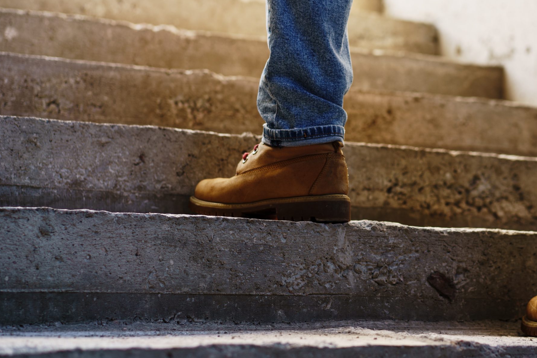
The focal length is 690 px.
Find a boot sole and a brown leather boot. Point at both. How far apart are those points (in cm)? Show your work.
Boot sole: at (282, 208), depth: about 121.6 cm
Brown leather boot: at (280, 186), depth: about 120.7 cm
Difference across the image: about 4.0 cm
Depth difference = 121.6 - 120.7 = 0.9 cm
Total distance = sqrt(difference across the image^2 + depth difference^2) = sqrt(4.0^2 + 0.9^2) = 4.1 cm
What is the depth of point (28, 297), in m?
1.070
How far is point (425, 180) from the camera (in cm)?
155.5
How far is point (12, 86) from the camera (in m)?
1.529
